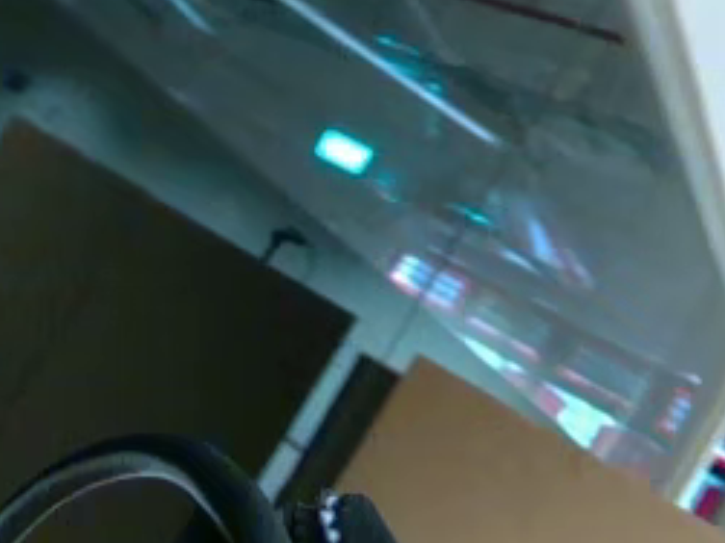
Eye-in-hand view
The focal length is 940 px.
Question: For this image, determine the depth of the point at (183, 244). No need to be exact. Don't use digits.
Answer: One hundred twenty-eight centimetres

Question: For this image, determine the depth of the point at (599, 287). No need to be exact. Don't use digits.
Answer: Two hundred forty-nine centimetres

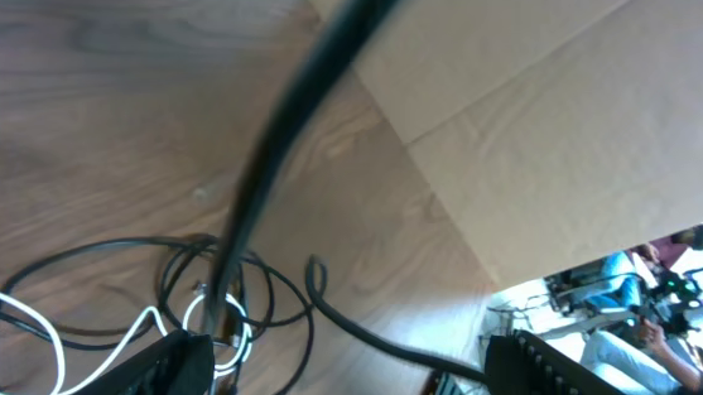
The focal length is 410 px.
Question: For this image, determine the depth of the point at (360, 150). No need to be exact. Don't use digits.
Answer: Eighty centimetres

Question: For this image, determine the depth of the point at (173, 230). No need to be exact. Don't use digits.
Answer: Forty-five centimetres

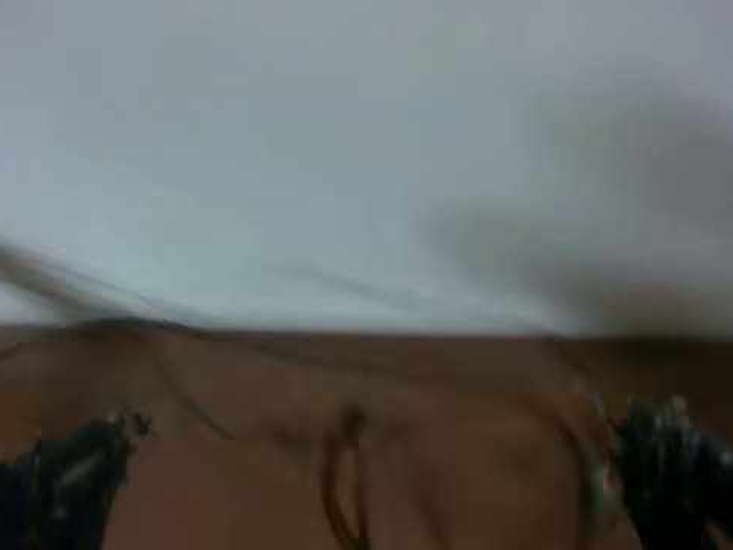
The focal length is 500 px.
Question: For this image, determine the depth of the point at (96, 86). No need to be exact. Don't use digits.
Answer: Twenty-nine centimetres

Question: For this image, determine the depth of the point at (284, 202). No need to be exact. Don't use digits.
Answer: Thirty-five centimetres

